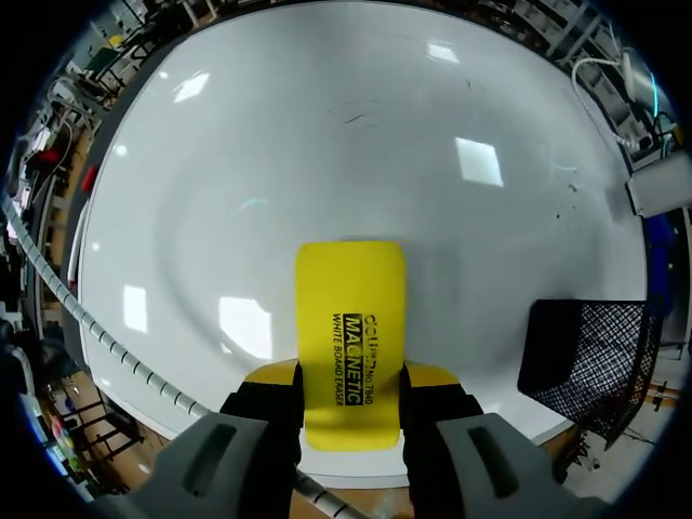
The image puts point (263, 370) at a depth of 82 millimetres.
The camera sees point (441, 203) at a depth of 131 millimetres.
Between point (201, 335) and point (266, 79), the one that lies farther from the camera is point (266, 79).
From the camera's viewpoint, the closer of point (333, 197) and point (306, 257) is point (306, 257).
